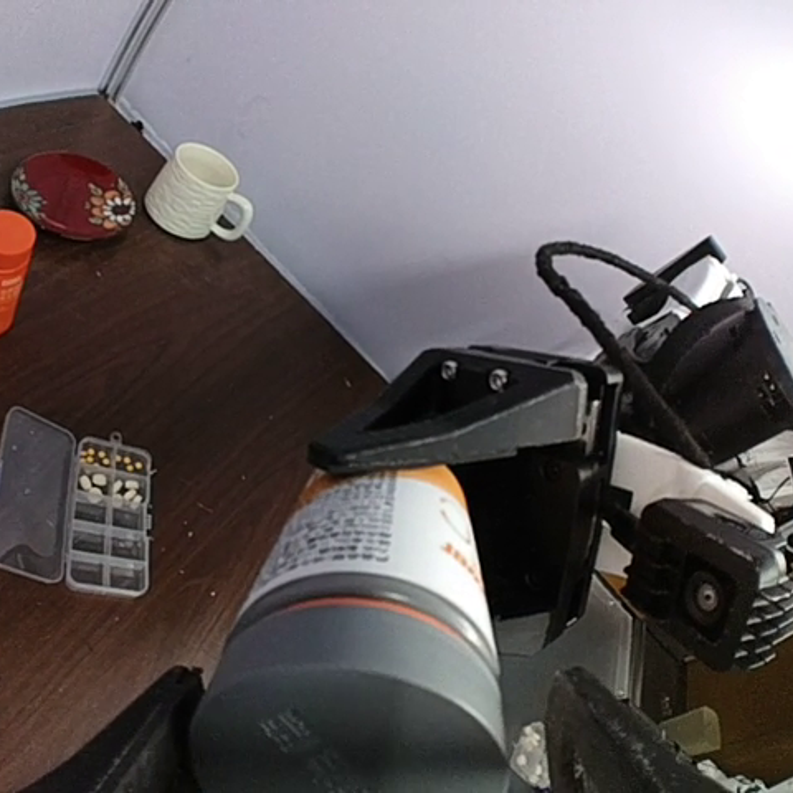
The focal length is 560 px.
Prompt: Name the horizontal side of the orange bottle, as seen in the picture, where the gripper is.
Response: Right.

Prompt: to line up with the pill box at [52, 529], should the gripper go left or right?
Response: Left.

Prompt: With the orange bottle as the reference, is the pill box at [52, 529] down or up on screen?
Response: Down.

